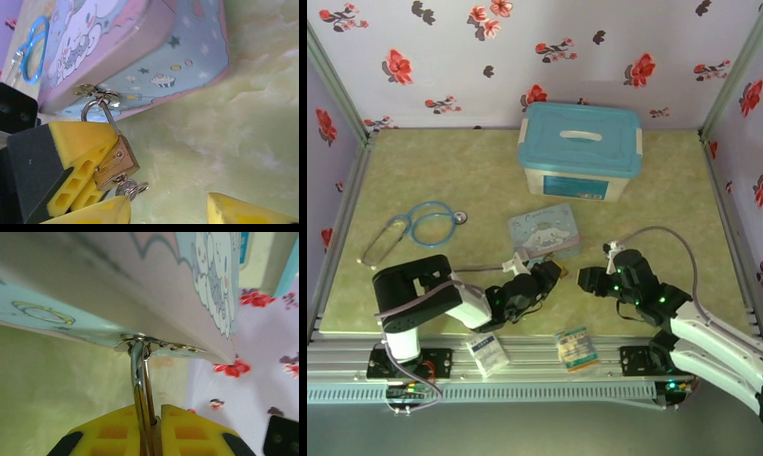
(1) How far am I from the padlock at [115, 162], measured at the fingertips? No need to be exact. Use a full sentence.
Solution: Measured at the fingertips, my distance to the padlock at [115, 162] is 5 centimeters.
